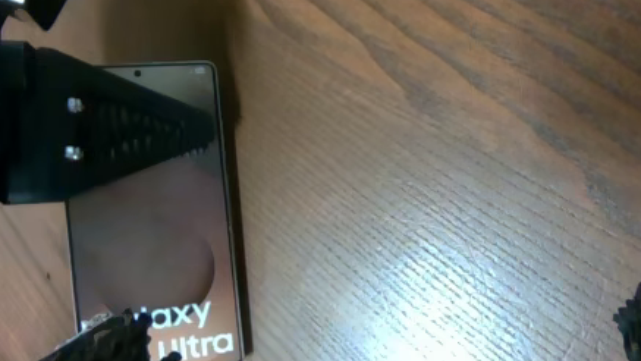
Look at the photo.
Depth of the point at 118,77 from the viewer? Give it in inches. Tell me briefly. Around 8.7 in.
Where along the depth axis is the point at 487,97, counting from the camera? Give it in inches. Tell me briefly. 7.1 in, roughly.
Need depth of the point at 185,146 from the camera. Give it in inches. Tell me briefly. That's 9.4 in.
Give the depth of the point at 458,169 relative to the camera. Give it in inches. Tell me briefly. 7.4 in, roughly.
What is the distance between the camera and the point at 459,82? Give it in inches. Tell me briefly. It's 7.3 in away.
